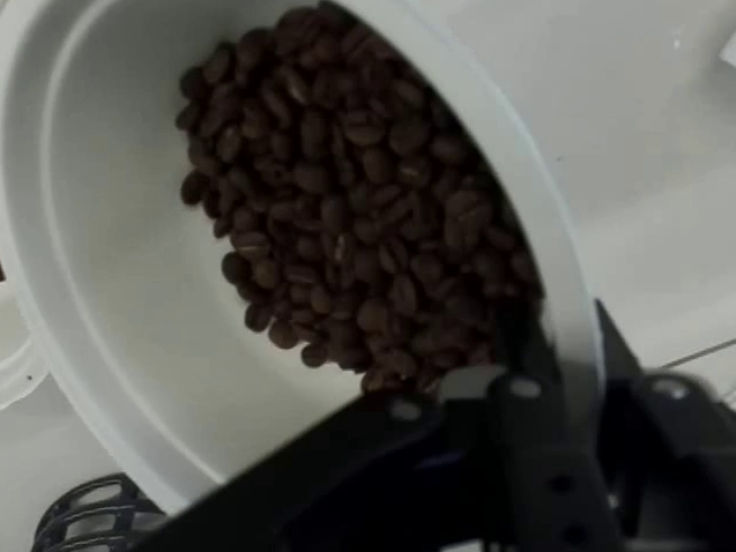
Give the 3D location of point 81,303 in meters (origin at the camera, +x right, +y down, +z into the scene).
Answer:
(-0.074, 0.007, 0.221)

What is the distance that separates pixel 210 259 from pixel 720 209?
165 millimetres

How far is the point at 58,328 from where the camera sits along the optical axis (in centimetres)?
21.7

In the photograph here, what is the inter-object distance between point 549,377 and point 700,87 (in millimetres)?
159

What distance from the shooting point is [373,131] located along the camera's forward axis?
0.182m

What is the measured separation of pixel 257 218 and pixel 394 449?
0.368 ft

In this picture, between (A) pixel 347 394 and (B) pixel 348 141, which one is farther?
(A) pixel 347 394

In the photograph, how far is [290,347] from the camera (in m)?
0.231

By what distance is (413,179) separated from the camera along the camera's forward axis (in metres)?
0.184

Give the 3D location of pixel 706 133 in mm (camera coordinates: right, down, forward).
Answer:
(106, -45, 262)

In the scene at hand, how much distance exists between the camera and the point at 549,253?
0.137 meters

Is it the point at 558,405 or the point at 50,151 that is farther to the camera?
the point at 50,151

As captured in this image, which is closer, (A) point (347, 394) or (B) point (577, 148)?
(A) point (347, 394)

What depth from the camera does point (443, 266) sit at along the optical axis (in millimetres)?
188

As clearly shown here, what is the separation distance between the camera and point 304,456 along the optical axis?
4.34 inches

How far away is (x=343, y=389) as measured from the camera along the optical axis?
9.14 inches

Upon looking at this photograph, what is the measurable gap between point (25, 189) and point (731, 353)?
9.50 inches

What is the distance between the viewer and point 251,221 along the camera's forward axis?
212mm

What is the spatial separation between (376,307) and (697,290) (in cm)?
14.8

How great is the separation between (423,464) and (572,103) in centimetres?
17.8

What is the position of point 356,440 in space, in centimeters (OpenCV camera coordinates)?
(-0.1, 2.2, 11.3)

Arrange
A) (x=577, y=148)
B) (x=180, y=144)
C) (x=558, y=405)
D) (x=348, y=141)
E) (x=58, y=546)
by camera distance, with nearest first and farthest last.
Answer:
(x=558, y=405)
(x=348, y=141)
(x=180, y=144)
(x=577, y=148)
(x=58, y=546)

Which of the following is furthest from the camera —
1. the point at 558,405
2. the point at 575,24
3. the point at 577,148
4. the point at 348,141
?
the point at 577,148
